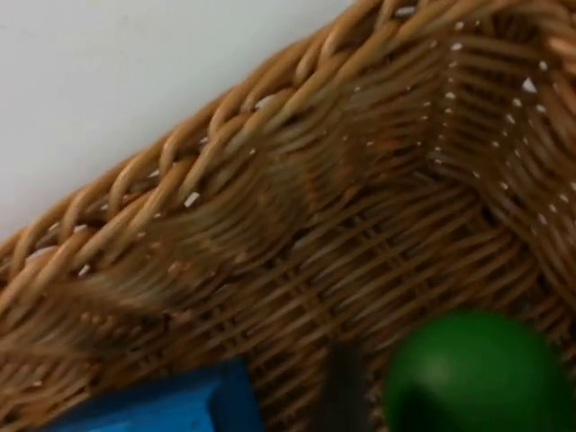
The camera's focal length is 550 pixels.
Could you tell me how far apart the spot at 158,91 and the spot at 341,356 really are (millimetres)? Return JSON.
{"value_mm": 113}
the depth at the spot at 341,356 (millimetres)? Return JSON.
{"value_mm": 105}
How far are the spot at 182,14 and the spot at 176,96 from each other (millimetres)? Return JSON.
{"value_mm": 26}
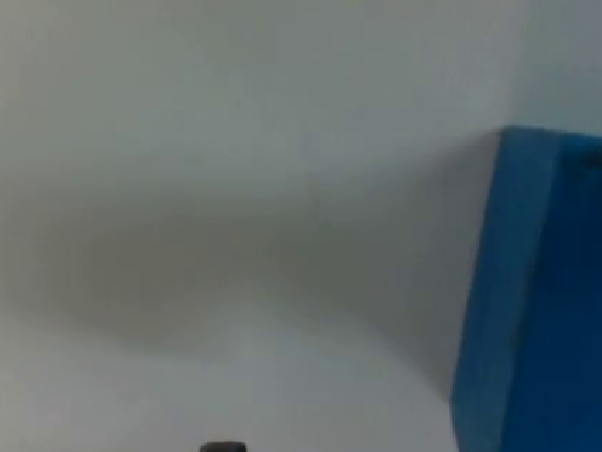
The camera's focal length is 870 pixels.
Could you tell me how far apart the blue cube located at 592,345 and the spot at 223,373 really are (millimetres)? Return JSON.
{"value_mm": 77}
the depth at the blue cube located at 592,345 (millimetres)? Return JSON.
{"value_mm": 104}
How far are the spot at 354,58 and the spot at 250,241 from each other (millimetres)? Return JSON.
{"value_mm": 37}
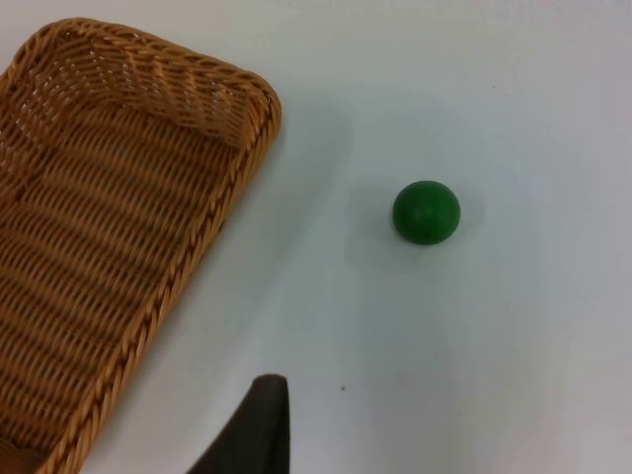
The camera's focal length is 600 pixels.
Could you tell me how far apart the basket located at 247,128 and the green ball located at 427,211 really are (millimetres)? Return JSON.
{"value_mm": 129}
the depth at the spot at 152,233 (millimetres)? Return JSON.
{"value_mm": 411}
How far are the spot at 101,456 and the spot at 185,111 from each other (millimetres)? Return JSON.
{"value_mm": 236}
